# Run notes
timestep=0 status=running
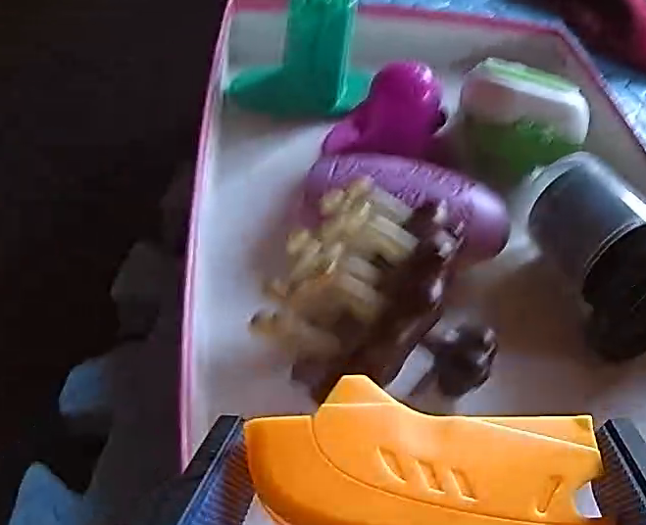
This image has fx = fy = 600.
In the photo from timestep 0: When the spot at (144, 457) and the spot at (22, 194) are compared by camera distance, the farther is the spot at (22, 194).
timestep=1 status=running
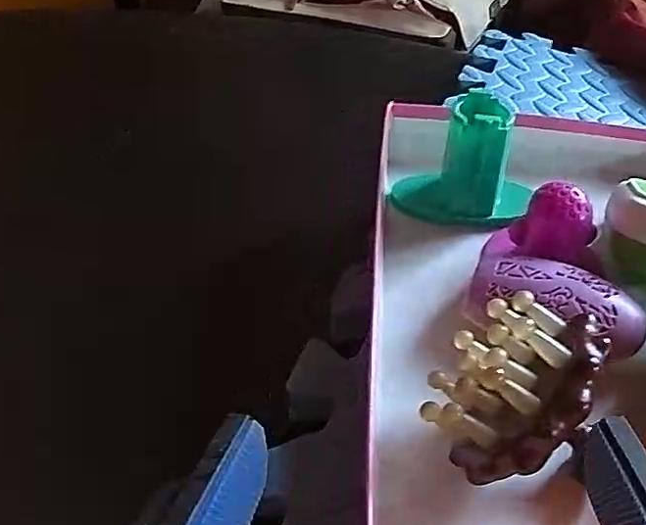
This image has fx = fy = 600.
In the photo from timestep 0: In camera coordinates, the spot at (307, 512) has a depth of 0.10 metres.
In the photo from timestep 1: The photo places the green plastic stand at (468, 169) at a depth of 0.27 metres.
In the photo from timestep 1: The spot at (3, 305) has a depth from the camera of 0.28 metres.
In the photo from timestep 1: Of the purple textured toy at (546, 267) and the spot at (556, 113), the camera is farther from the spot at (556, 113).
